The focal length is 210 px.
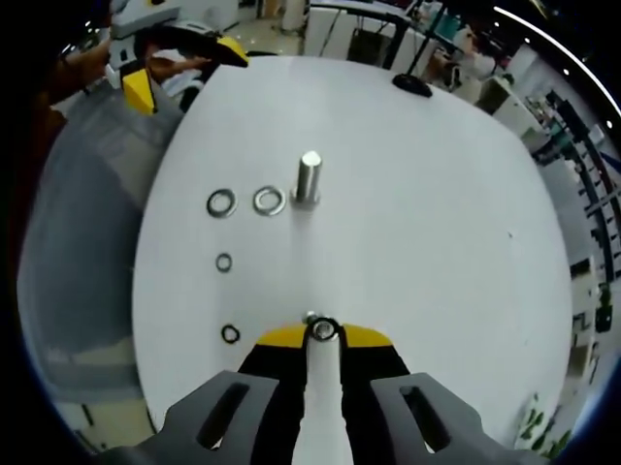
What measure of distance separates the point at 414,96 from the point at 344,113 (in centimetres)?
24.1

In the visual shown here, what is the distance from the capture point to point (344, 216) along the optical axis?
22.3cm

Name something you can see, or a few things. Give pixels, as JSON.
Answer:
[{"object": "small washer", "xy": [322, 330]}]

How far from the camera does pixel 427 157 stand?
28.4cm

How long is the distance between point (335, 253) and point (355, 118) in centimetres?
22.6

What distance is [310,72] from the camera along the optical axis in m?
0.337

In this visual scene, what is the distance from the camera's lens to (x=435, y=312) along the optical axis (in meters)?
0.198

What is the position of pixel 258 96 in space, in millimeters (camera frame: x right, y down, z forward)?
(-104, -241, 284)

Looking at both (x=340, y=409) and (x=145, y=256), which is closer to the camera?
(x=340, y=409)

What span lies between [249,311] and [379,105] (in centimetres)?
39.2

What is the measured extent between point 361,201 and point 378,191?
31 millimetres

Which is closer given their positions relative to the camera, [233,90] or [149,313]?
[149,313]

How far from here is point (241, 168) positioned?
0.227 meters

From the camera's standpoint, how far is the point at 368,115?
0.298 meters

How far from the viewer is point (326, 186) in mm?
233

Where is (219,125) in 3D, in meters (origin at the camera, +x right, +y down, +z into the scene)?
(-0.149, -0.166, 0.250)

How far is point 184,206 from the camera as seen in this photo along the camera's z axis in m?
0.200

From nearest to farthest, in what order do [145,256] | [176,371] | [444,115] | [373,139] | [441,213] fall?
1. [176,371]
2. [145,256]
3. [441,213]
4. [373,139]
5. [444,115]
